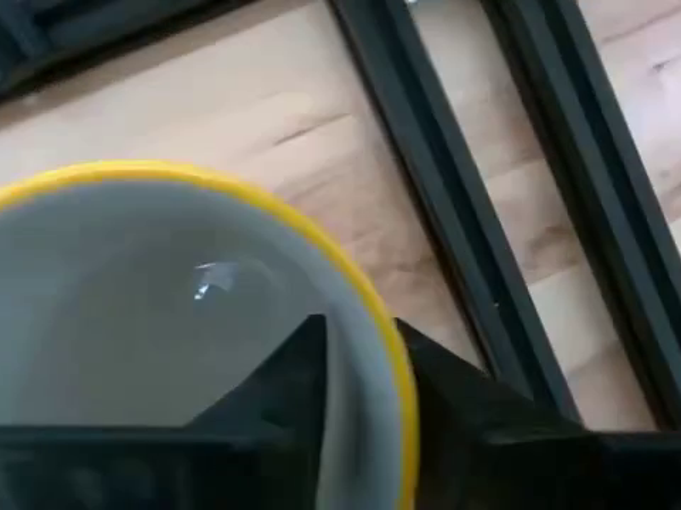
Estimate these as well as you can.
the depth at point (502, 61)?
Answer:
17.9 cm.
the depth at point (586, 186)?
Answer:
17.9 cm.
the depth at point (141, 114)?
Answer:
16.3 cm.
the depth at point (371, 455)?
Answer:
9.0 cm.
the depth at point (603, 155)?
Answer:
17.9 cm.
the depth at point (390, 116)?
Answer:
16.6 cm.
